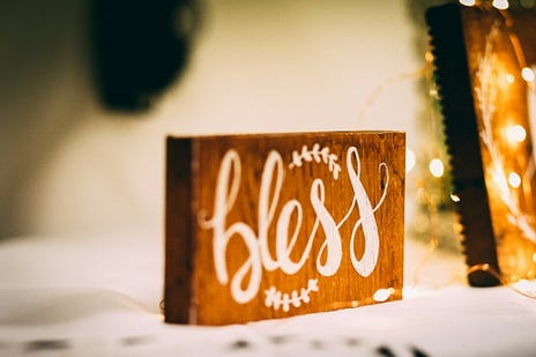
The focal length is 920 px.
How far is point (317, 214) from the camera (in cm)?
62.7
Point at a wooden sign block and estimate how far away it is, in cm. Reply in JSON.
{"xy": [283, 224], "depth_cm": 61.2}
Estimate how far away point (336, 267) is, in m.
0.635
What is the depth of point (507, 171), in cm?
72.8
